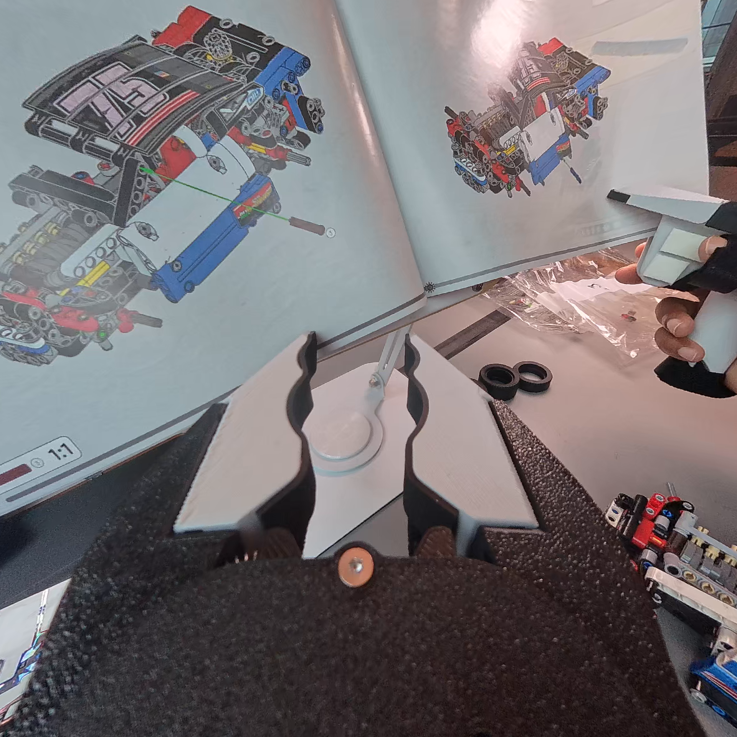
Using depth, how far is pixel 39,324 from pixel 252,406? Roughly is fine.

About 10 centimeters, straight-line.

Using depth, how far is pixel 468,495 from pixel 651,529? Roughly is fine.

About 24 centimeters, straight-line.

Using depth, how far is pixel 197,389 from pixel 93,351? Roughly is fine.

About 4 centimeters, straight-line.

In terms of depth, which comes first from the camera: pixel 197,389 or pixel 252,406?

Pixel 252,406, it seems.

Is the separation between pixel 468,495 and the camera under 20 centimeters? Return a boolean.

True

